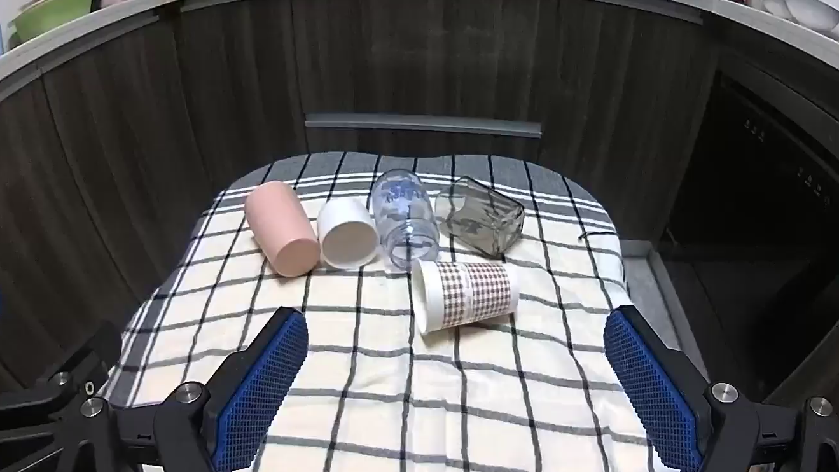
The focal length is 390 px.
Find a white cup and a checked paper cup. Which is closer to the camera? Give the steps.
White cup: pixel (348, 240), depth ≈ 42.0 cm
Checked paper cup: pixel (451, 294), depth ≈ 34.1 cm
Depths: 34.1 < 42.0
Closer to the camera: checked paper cup
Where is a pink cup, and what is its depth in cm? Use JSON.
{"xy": [282, 228], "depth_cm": 40.1}
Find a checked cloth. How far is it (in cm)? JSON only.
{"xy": [486, 455], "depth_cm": 26.6}
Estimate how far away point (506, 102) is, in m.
0.880
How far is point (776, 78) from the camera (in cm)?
51.8
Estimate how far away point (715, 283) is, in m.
0.736
